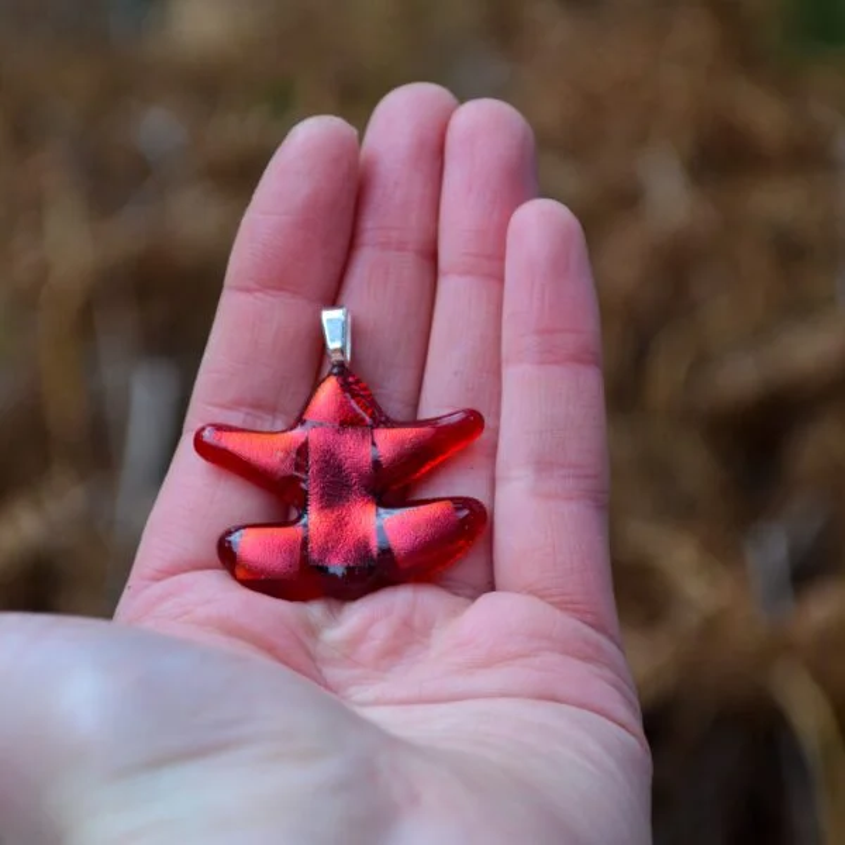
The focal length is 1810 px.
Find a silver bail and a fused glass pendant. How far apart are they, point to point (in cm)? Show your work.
Silver bail: pixel (337, 334), depth ≈ 26.6 cm
Fused glass pendant: pixel (344, 492), depth ≈ 25.6 cm
Gap in the image plane ≈ 2.3 cm
Depth gap = 26.6 - 25.6 = 1.0 cm
Total distance = √(gap in the image plane² + depth gap²) = √(2.3² + 1.0²) = 2.5 cm
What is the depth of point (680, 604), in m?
0.327
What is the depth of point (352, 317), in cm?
27.2
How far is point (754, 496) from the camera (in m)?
0.355
